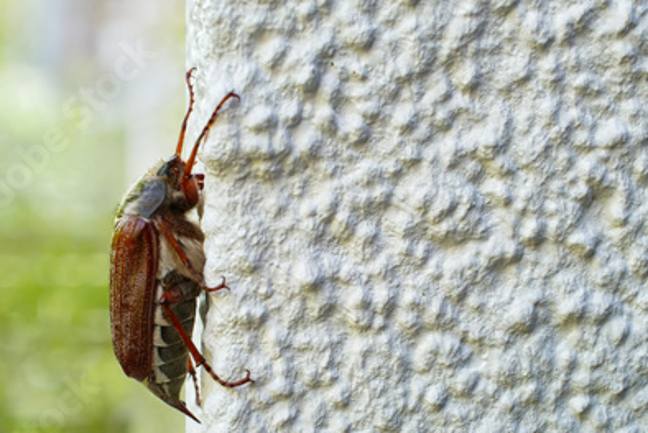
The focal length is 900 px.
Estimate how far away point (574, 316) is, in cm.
7.9
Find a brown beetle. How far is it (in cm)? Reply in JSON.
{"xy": [163, 274], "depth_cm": 9.2}
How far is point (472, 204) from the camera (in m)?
0.078
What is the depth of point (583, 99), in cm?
7.7
